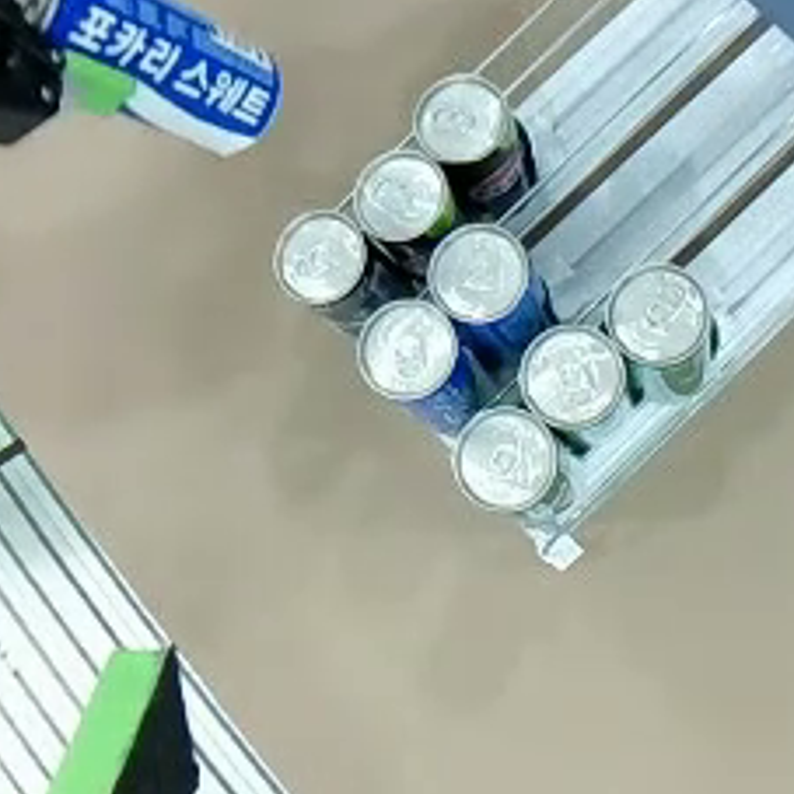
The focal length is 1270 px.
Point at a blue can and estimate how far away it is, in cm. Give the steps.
Position in the image: (487, 288)
Endpoints: (455, 321), (531, 265)
Size in pixels = sqrt((531 - 455)^2 + (321 - 265)^2) = 94 px
True size ≈ 4.7 cm
Distance = focal length * true size / size in pixels = 1270 * 4.7 / 94 = 63.5 cm
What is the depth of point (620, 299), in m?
0.626
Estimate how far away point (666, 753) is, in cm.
71.1
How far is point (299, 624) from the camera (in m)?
0.762
